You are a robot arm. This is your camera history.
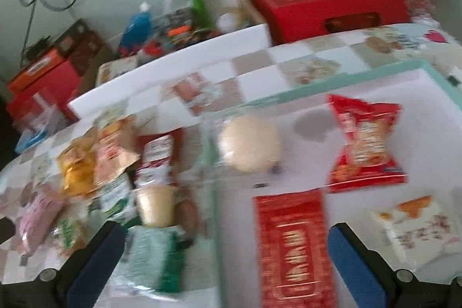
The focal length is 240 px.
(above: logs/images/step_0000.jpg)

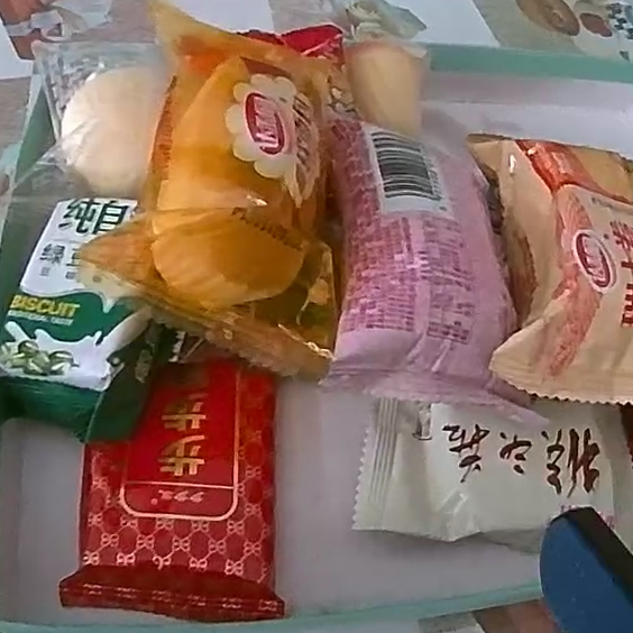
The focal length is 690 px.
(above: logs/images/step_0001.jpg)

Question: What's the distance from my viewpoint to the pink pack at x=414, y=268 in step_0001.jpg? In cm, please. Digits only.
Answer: 17.0

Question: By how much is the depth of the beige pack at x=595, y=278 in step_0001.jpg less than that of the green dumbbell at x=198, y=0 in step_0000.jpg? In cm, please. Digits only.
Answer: 37.7

